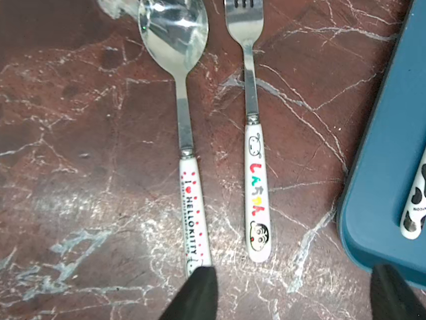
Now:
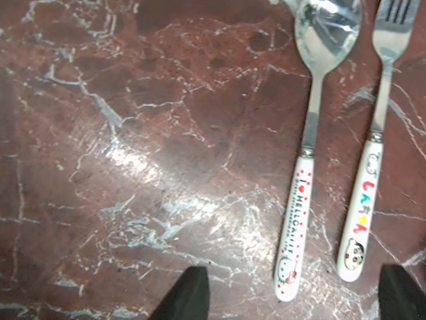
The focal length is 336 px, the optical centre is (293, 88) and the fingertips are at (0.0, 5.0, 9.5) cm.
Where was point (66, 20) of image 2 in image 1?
out of view
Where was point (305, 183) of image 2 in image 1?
[191, 183]
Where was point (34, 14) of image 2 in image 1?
out of view
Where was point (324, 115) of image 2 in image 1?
[198, 112]
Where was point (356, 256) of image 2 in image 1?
[261, 236]
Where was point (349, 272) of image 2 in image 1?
[258, 253]
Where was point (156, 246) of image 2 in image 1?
[54, 291]
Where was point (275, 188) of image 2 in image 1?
[167, 196]
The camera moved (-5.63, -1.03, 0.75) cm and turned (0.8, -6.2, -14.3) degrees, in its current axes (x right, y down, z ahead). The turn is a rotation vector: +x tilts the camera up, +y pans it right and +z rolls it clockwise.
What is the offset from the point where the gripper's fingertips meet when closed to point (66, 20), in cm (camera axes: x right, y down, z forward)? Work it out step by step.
Match in image 1: out of view, so can't triangulate
Depth: about 17.6 cm
Right of the camera: about -11.9 cm
Down from the camera: about -3.3 cm
From the fingertips = (right, down, depth) - fingertips = (-11.9, -3.3, 17.6) - (0.0, 5.0, 9.5) = (-11.9, -8.3, 8.1) cm
Would the fingertips close on that exact spot? no
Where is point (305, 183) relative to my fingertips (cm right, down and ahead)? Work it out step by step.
Match in image 1: (191, 183)
Lens distortion: small
Without the rotation = (191, 183) rotated by (-0.8, 6.2, 14.3) degrees = (209, 162)
Disparity in x = 209 - 305 = -96 px
Pixels from centre = 209 - 293 = -84 px
Depth = (focal length * move right - pixels from centre * move ahead) / disparity = (336 * (-5.63) - (-84) * 0.75) / (-96) = (-1891.68 - (-63)) / (-96) = -1828.68 / (-96) = 19.0 cm
Right of the camera: about 0.7 cm
Down from the camera: about 5.0 cm
From the fingertips = (right, down, depth) - fingertips = (0.7, 5.0, 19.0) - (0.0, 5.0, 9.5) = (0.7, 0.0, 9.5) cm
Would the fingertips close on that exact spot? no
